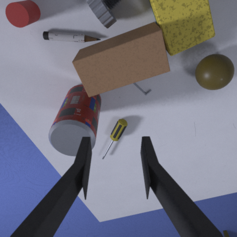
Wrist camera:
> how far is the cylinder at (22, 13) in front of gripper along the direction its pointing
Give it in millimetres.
192 millimetres.
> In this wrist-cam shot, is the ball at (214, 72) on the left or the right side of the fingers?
Right.
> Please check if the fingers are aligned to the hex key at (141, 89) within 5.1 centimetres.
No.
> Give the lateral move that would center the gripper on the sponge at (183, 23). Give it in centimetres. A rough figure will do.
9 centimetres right.
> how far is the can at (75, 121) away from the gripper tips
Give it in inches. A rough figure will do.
6 inches.
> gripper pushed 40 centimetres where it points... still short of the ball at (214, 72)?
No.
